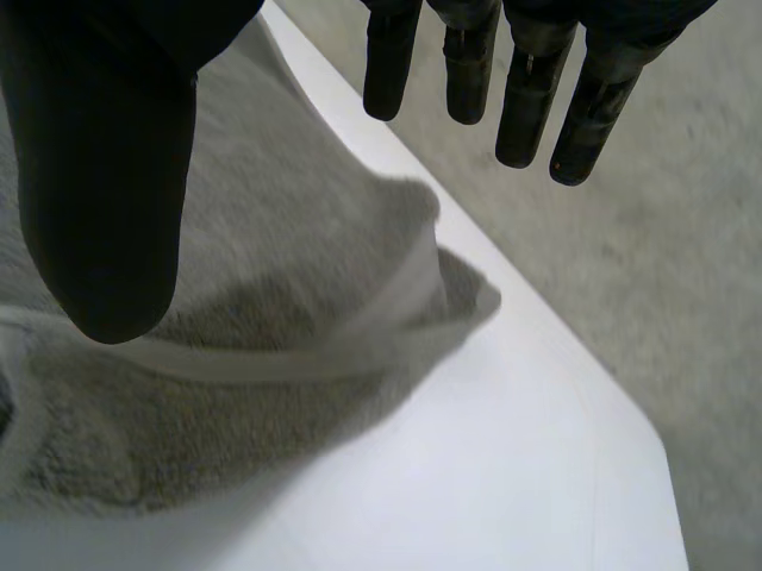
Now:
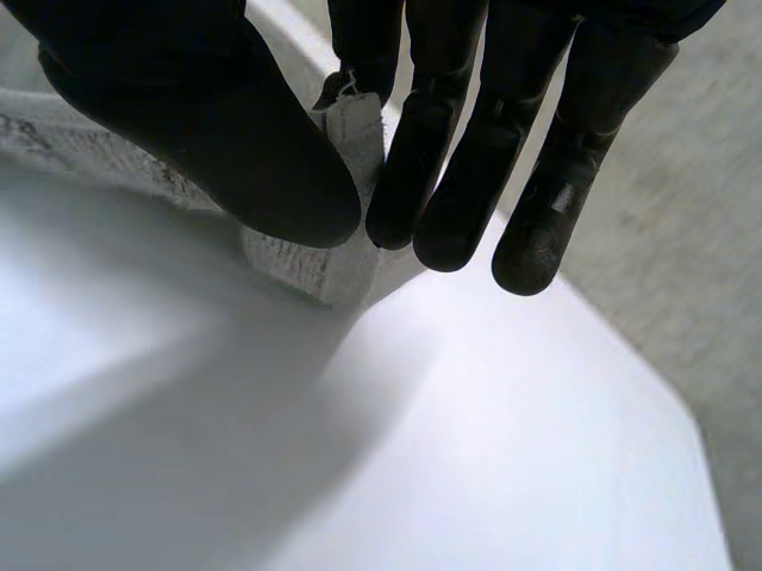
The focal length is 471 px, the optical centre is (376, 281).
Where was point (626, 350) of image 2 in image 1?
[602, 374]
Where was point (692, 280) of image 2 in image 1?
[665, 311]
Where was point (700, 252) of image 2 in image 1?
[673, 285]
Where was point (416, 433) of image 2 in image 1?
[413, 460]
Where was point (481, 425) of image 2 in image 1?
[471, 451]
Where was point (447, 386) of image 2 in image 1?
[440, 413]
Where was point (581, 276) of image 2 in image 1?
[562, 302]
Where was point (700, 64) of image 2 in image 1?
[679, 111]
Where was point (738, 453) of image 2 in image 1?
[701, 475]
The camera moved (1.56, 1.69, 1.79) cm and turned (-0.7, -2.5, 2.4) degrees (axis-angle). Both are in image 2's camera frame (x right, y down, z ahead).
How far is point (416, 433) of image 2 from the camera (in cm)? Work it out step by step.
In image 1: (413, 460)
Lens distortion: small
Corrected for the turn = (413, 460) rotated by (0.7, 2.5, -2.4) degrees = (441, 452)
Shift in x = 441 - 416 = 25 px
Pixels from centre = 441 - 376 = 65 px
Depth = (focal length * move right - pixels from centre * move ahead) / shift = (471 * 1.56 - 65 * 1.79) / 25 = (734.76 - 116.35) / 25 = 618.41 / 25 = 24.7 cm
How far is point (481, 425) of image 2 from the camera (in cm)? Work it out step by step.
In image 1: (471, 451)
Lens distortion: small
Corrected for the turn = (471, 451) rotated by (0.7, 2.5, -2.4) degrees = (499, 442)
Shift in x = 499 - 481 = 18 px
Pixels from centre = 499 - 376 = 123 px
Depth = (focal length * move right - pixels from centre * move ahead) / shift = (471 * 1.56 - 123 * 1.79) / 18 = (734.76 - 220.17) / 18 = 514.59 / 18 = 28.6 cm
